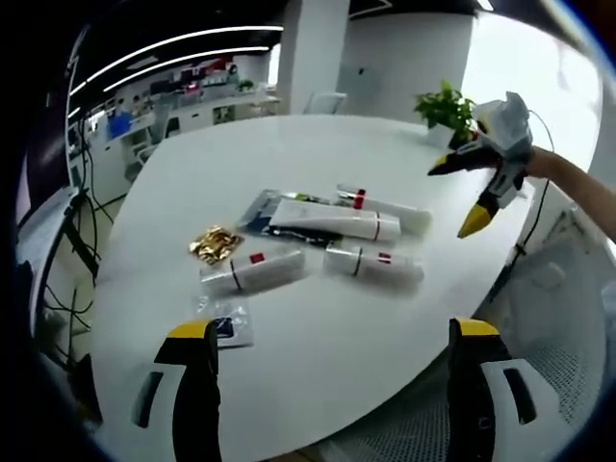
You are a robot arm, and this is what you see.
**Question:** I'd like the distance from the camera to the gold wrapper at column 216, row 243. Give it in metres.
**Answer:** 0.257m

**Question:** How far off is the point at column 426, row 198 from whoever took this picture in metres?
**Answer:** 0.417m

**Question:** I'd like the distance from the camera to the point at column 201, row 89. Give it in metres.
**Answer:** 3.006m

**Question:** dist the point at column 458, row 270 to the gold wrapper at column 216, row 243 in metres?
**Answer:** 0.364m

**Question:** What's the spatial distance between the point at column 441, row 288 and the point at column 310, row 263 in metres?
**Answer:** 0.181m

**Question:** Looking at this photo, is the point at column 289, row 75 or the point at column 441, row 288 farther from where the picture was taken?
**Answer:** The point at column 289, row 75

**Question:** i need the depth for the point at column 231, row 383
Give it in metres.
**Answer:** 0.135m

**Question:** Distance of the point at column 458, row 270 from the lens in metres?
**Answer:** 0.266m

